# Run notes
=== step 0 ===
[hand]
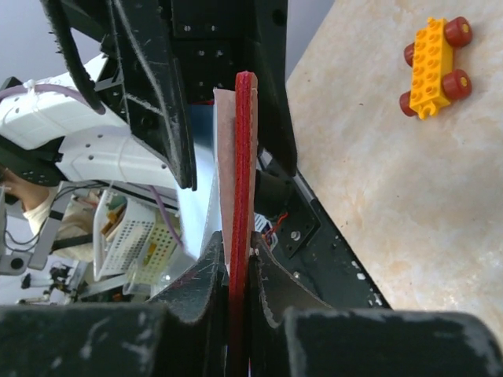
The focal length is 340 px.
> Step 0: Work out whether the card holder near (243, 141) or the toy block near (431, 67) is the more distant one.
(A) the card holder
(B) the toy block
B
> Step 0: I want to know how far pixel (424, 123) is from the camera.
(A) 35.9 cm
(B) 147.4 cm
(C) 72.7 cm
A
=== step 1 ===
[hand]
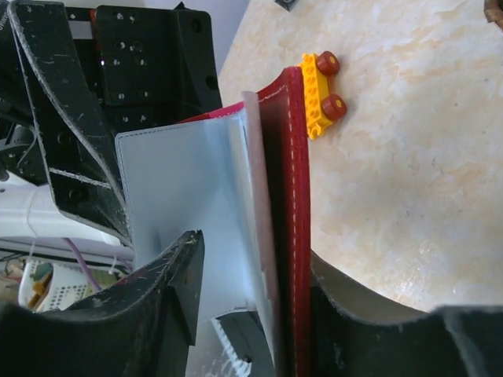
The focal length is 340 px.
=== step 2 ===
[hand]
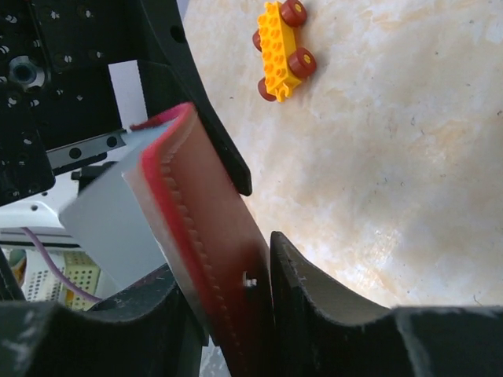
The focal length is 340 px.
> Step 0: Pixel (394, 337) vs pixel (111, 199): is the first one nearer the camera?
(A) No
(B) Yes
B
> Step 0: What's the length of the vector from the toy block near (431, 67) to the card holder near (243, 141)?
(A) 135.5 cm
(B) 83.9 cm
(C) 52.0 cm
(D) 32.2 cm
D
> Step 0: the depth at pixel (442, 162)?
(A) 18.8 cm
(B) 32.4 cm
B
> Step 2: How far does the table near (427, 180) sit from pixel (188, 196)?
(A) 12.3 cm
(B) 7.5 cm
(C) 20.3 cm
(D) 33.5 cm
C
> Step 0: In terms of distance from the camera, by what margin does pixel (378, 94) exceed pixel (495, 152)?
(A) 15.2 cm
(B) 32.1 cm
A
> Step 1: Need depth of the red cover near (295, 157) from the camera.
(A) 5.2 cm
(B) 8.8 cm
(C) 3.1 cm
B
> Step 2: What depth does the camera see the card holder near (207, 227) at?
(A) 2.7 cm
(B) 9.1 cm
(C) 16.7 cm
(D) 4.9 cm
B
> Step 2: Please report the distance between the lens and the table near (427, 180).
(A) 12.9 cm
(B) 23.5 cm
B
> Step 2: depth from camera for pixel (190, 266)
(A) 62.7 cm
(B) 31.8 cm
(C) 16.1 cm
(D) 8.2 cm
D
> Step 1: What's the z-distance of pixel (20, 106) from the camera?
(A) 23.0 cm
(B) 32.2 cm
A
